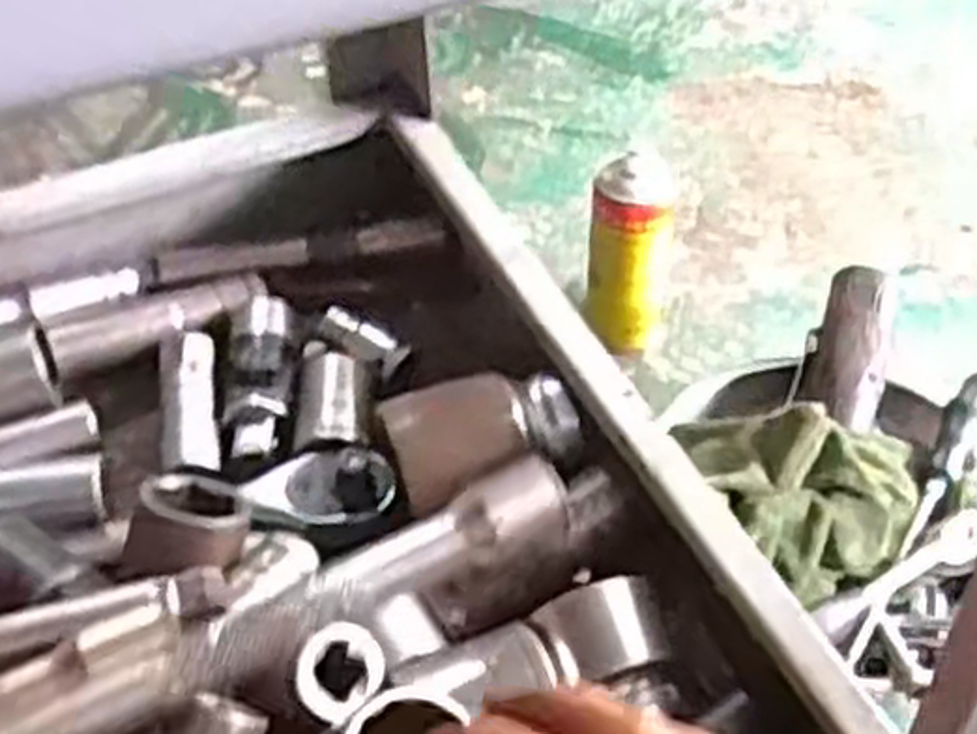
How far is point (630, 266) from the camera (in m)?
1.018
